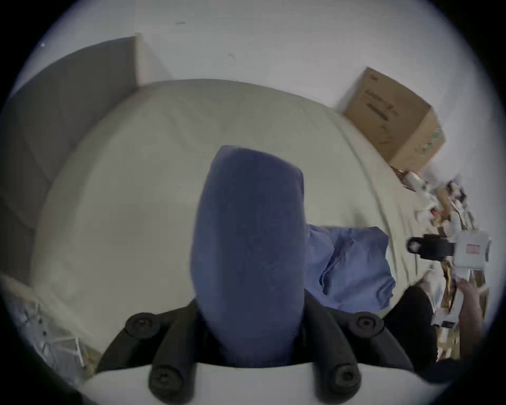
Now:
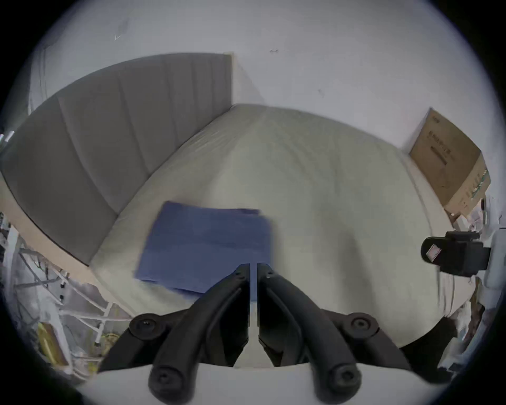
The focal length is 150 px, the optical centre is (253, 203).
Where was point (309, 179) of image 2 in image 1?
[183, 145]
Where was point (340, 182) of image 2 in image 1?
[227, 141]
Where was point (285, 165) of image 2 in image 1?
[160, 136]
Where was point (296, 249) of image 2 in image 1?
[148, 232]
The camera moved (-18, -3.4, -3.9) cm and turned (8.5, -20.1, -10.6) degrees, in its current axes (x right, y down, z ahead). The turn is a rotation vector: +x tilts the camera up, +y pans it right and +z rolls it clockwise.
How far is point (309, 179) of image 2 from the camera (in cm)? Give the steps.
Match in image 1: (183, 145)
Lens distortion: too large to triangulate
Estimated depth ≈ 40.1 cm
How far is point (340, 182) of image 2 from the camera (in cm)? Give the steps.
Match in image 1: (227, 141)
Lens distortion: too large to triangulate
Estimated depth ≈ 40.6 cm
